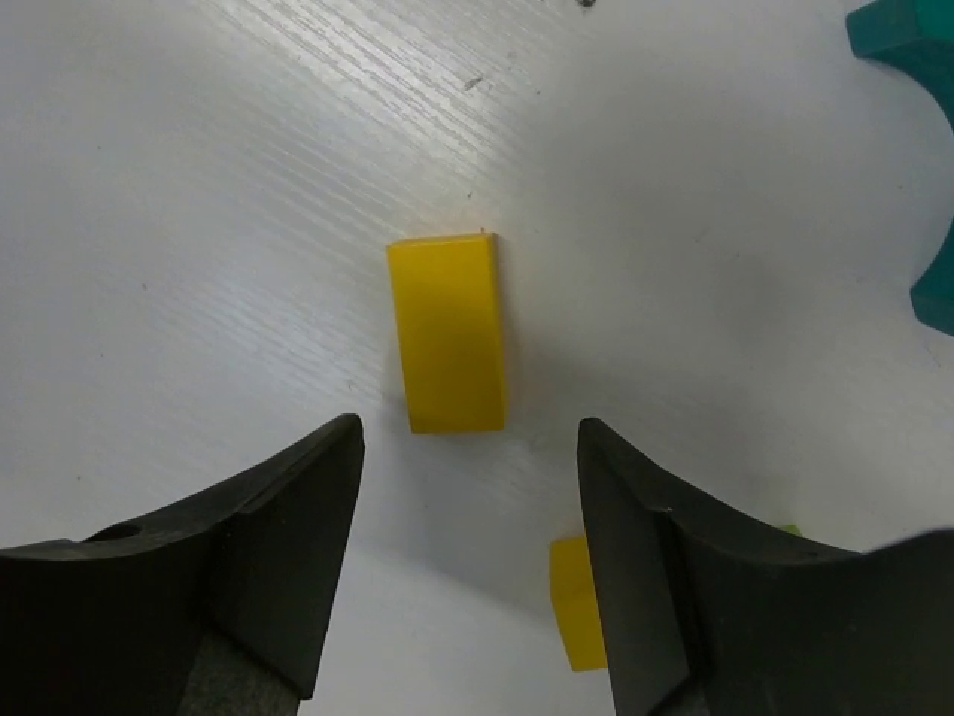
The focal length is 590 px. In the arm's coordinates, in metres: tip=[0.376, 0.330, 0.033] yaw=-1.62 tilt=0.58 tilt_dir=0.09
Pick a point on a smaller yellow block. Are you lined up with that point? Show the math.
Smaller yellow block: pixel (574, 604)
Spot straight below the gripper: (468, 424)
Gap right in the picture: about 0.029 m
Gap up in the picture: about -0.047 m
Picture right, in the arm's axes = (cos(yaw), sin(yaw)) = (cos(-1.62), sin(-1.62)) = (-0.049, -0.999)
Picture up, in the arm's axes = (-sin(yaw), cos(yaw)) = (0.999, -0.049)
Move = gap right * picture right + gap up * picture up = 0.029 * (-0.049, -0.999) + (-0.047) * (0.999, -0.049) = (-0.048, -0.027) m
Target = tip + move = (0.376, 0.330) + (-0.048, -0.027) = (0.328, 0.303) m
Length of the move = sqrt((-0.048)^2 + (-0.027)^2) = 0.055 m
Lined up (within 0.02 m)? 0.055 >= 0.02, so no
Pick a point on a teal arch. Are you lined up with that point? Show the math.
Teal arch: pixel (913, 67)
Spot straight below the gripper: (468, 424)
Gap right in the picture: about 0.095 m
Gap up in the picture: about 0.084 m
Picture right, in the arm's axes = (cos(yaw), sin(yaw)) = (cos(-1.62), sin(-1.62)) = (-0.049, -0.999)
Picture up, in the arm's axes = (-sin(yaw), cos(yaw)) = (0.999, -0.049)
Move = gap right * picture right + gap up * picture up = 0.095 * (-0.049, -0.999) + 0.084 * (0.999, -0.049) = (0.079, -0.099) m
Target = tip + move = (0.376, 0.330) + (0.079, -0.099) = (0.455, 0.231) m
Length of the move = sqrt(0.079^2 + (-0.099)^2) = 0.127 m
Lined up (within 0.02 m)? 0.127 >= 0.02, so no
